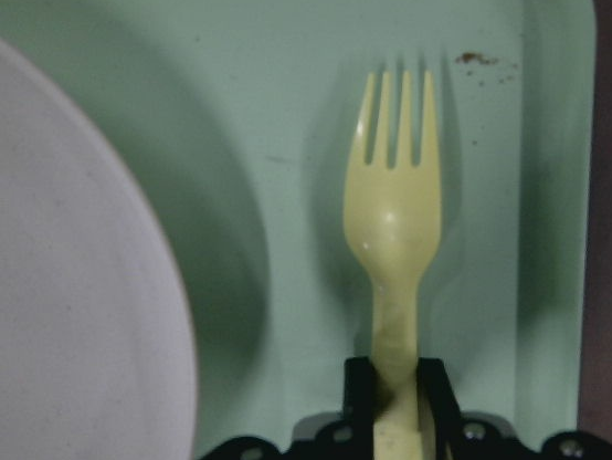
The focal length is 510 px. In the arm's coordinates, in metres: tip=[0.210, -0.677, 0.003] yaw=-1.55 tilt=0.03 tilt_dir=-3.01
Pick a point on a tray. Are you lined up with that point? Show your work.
Tray: pixel (219, 60)
Where the gripper would land: (394, 395)
Offset right in the picture ≈ -0.047 m
Offset up in the picture ≈ 0.101 m
Picture right, in the arm's axes = (cos(yaw), sin(yaw)) = (cos(-1.55), sin(-1.55)) = (0.021, -1.000)
Picture up, in the arm's axes = (-sin(yaw), cos(yaw)) = (1.000, 0.021)
Move = offset right × picture right + offset up × picture up = -0.047 × (0.021, -1.000) + 0.101 × (1.000, 0.021) = (0.100, 0.049) m
Goal = tip + move = (0.210, -0.677) + (0.100, 0.049) = (0.310, -0.628) m
Distance to move = √(0.100² + 0.049²) = 0.111 m
Lined up (within 0.02 m)? 0.111 ≥ 0.02, so no
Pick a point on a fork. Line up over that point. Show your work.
Fork: pixel (391, 200)
Where the gripper would land: (394, 395)
Offset right in the picture ≈ -0.001 m
Offset up in the picture ≈ 0.062 m
Picture right, in the arm's axes = (cos(yaw), sin(yaw)) = (cos(-1.55), sin(-1.55)) = (0.021, -1.000)
Picture up, in the arm's axes = (-sin(yaw), cos(yaw)) = (1.000, 0.021)
Move = offset right × picture right + offset up × picture up = -0.001 × (0.021, -1.000) + 0.062 × (1.000, 0.021) = (0.062, 0.002) m
Goal = tip + move = (0.210, -0.677) + (0.062, 0.002) = (0.272, -0.675) m
Distance to move = √(0.062² + 0.002²) = 0.062 m
Lined up to begin with (within 0.02 m)? 0.062 ≥ 0.02, so no
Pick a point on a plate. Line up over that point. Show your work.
Plate: pixel (99, 378)
Where the gripper would land: (394, 395)
Offset right in the picture ≈ -0.089 m
Offset up in the picture ≈ 0.009 m
Picture right, in the arm's axes = (cos(yaw), sin(yaw)) = (cos(-1.55), sin(-1.55)) = (0.021, -1.000)
Picture up, in the arm's axes = (-sin(yaw), cos(yaw)) = (1.000, 0.021)
Move = offset right × picture right + offset up × picture up = -0.089 × (0.021, -1.000) + 0.009 × (1.000, 0.021) = (0.007, 0.089) m
Goal = tip + move = (0.210, -0.677) + (0.007, 0.089) = (0.217, -0.588) m
Distance to move = √(0.007² + 0.089²) = 0.089 m
Lined up to begin with (within 0.02 m)? 0.089 ≥ 0.02, so no
